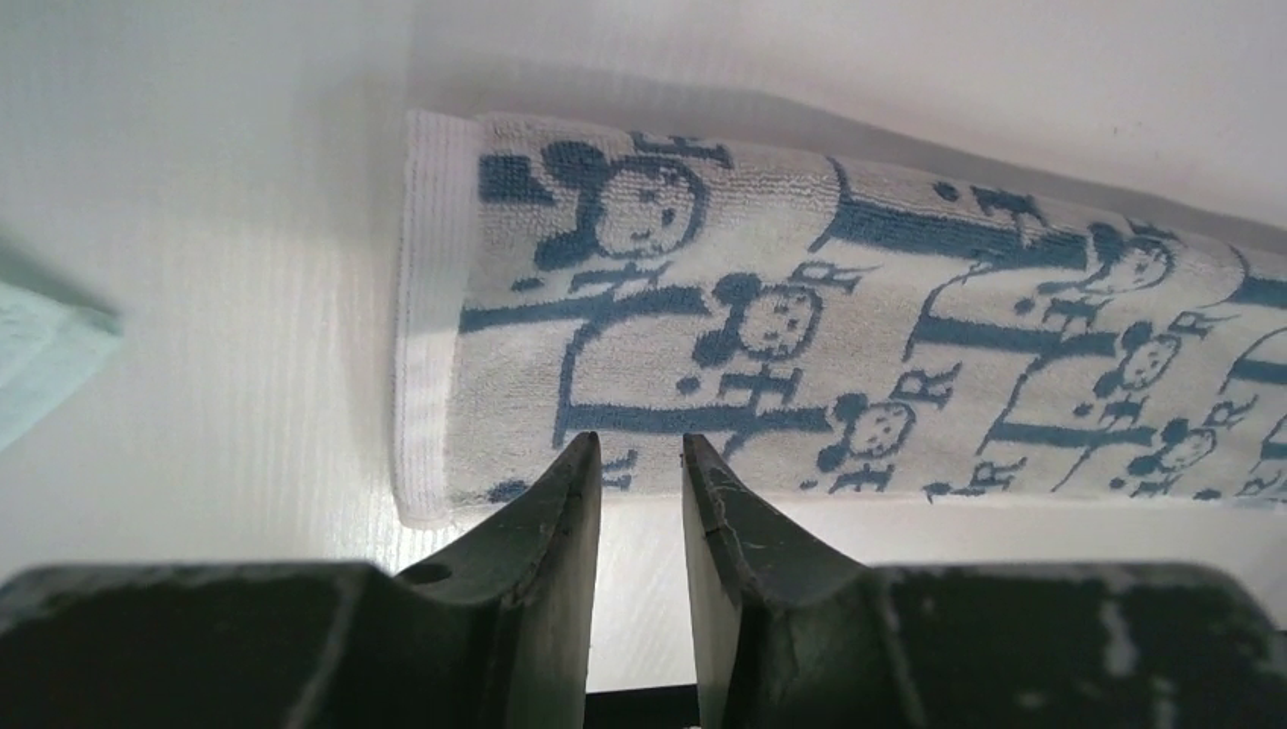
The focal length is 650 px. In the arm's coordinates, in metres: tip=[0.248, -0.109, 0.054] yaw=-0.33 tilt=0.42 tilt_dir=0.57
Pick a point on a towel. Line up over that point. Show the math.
Towel: pixel (926, 337)
Going straight down, the gripper lands at: (606, 368)
Error right in the picture: about 0.106 m
Error up in the picture: about -0.009 m, after correcting for the viewing angle (in raw pixels, the point is above the landing spot)
Picture right, in the arm's axes = (cos(yaw), sin(yaw)) = (cos(-0.33), sin(-0.33)) = (0.946, -0.324)
Picture up, in the arm's axes = (-sin(yaw), cos(yaw)) = (0.324, 0.946)
Move = error right * picture right + error up * picture up = 0.106 * (0.946, -0.324) + (-0.009) * (0.324, 0.946) = (0.097, -0.043) m
New position = tip + move = (0.248, -0.109) + (0.097, -0.043) = (0.345, -0.152) m
Distance to move = sqrt(0.097^2 + (-0.043)^2) = 0.106 m
Lined up before the move (within 0.02 m)? 0.106 >= 0.02, so no
